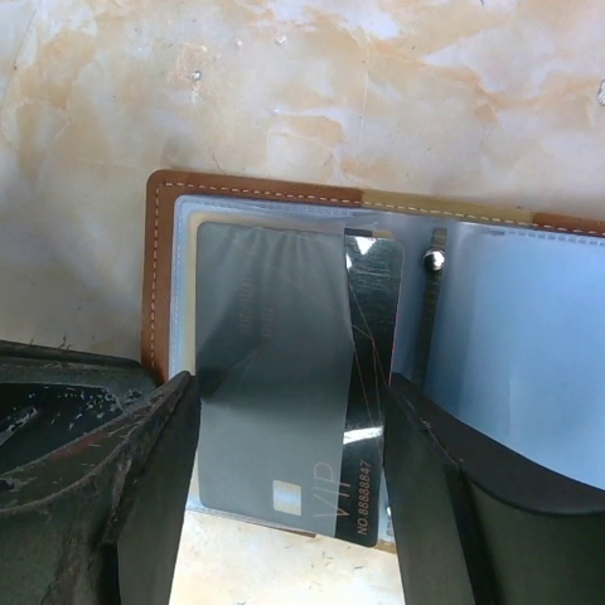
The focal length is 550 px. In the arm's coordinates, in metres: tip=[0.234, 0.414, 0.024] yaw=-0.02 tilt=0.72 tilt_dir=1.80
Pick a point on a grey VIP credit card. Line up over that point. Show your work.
Grey VIP credit card: pixel (290, 358)
Spot straight below the gripper: (289, 381)
Gap right in the image ~ 0.001 m
Gap up in the image ~ 0.008 m
Image right, in the arm's axes = (cos(yaw), sin(yaw)) = (cos(-0.02), sin(-0.02)) = (1.000, -0.020)
Image up, in the arm's axes = (-sin(yaw), cos(yaw)) = (0.020, 1.000)
Move = gap right * image right + gap up * image up = 0.001 * (1.000, -0.020) + 0.008 * (0.020, 1.000) = (0.001, 0.008) m
Goal = tip + move = (0.234, 0.414) + (0.001, 0.008) = (0.235, 0.422) m
Length of the move = sqrt(0.001**2 + 0.008**2) = 0.008 m
Lined up to begin with (within 0.02 m)? 0.008 < 0.02, so yes
